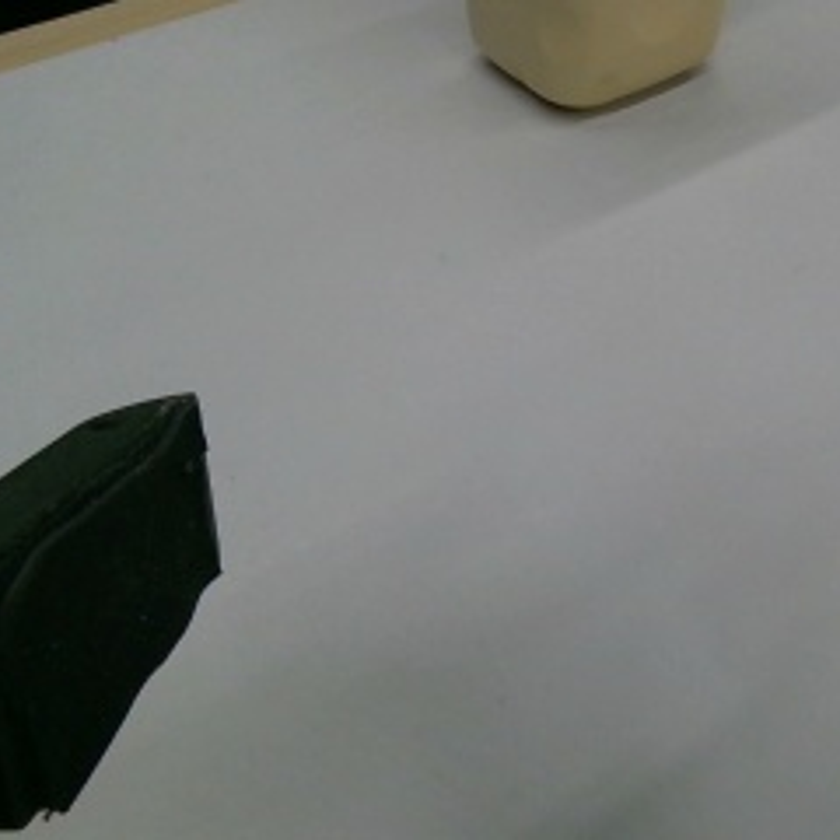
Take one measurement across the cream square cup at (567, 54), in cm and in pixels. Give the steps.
Real size ≈ 8.7 cm
Edge pixels: (484, 54), (708, 54)
Apparent size = 708 − 484 = 224 px
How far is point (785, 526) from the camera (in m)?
0.18
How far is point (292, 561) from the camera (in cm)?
17.6
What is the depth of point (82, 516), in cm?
6.9
